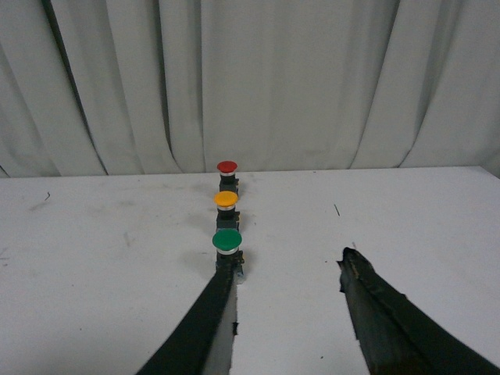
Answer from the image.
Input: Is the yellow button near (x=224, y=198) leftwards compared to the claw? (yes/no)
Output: yes
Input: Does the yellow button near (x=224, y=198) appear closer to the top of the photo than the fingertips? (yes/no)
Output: yes
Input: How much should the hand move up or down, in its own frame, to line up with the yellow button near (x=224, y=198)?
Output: 184 mm down
